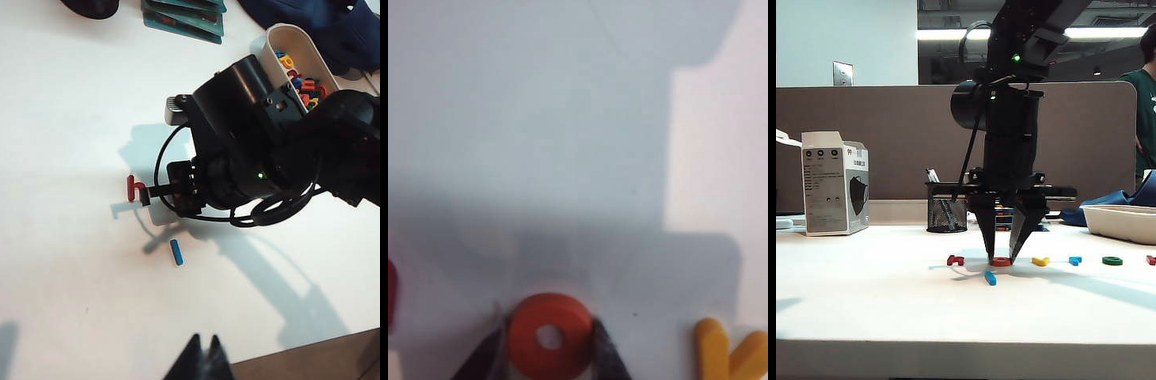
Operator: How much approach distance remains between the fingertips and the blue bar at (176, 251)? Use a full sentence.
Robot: For the fingertips to be even with the blue bar at (176, 251), the arm must advance 29.8 cm.
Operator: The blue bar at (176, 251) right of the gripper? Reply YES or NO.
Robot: NO
